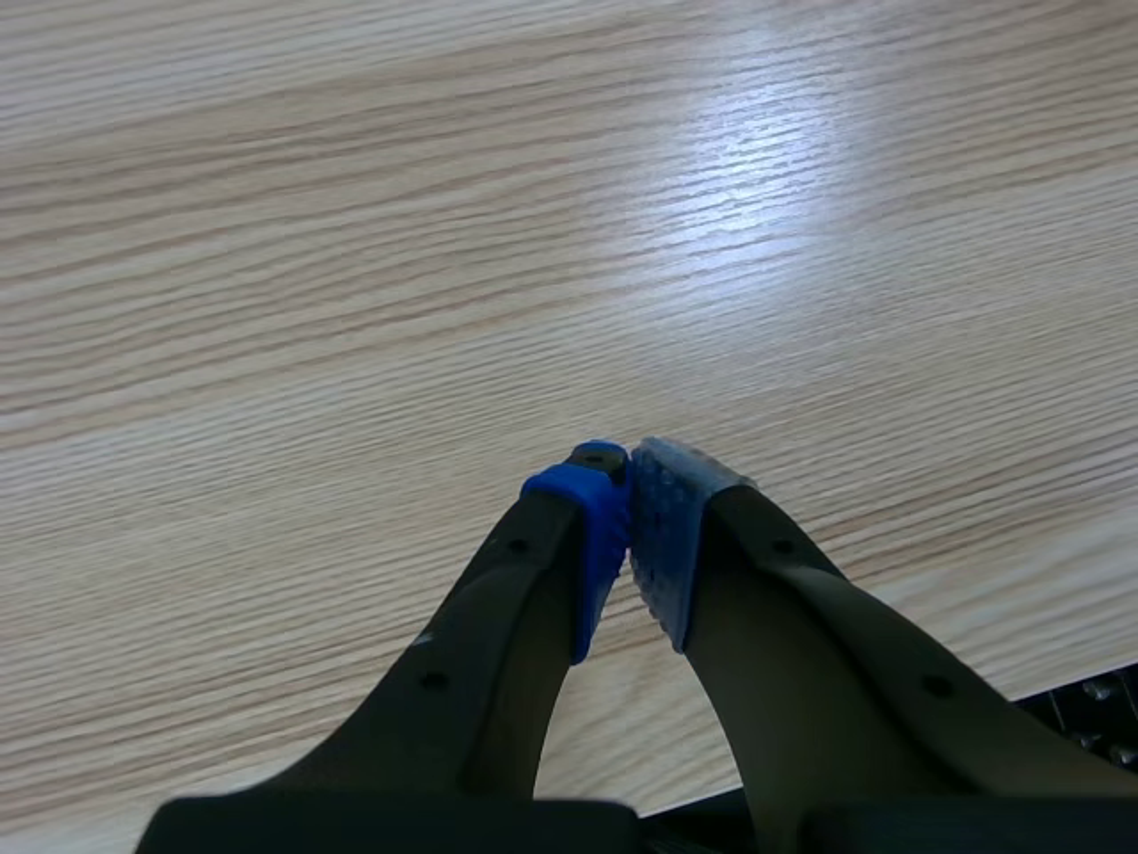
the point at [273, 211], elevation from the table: 0.0 inches
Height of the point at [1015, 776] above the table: 4.4 inches
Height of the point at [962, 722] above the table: 4.1 inches
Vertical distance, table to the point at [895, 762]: 4.1 inches
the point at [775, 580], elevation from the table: 3.3 inches
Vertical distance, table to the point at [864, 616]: 3.6 inches
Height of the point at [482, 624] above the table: 3.6 inches
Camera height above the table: 6.6 inches
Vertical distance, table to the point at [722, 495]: 2.7 inches
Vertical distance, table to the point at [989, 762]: 4.3 inches
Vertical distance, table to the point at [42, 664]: 0.0 inches
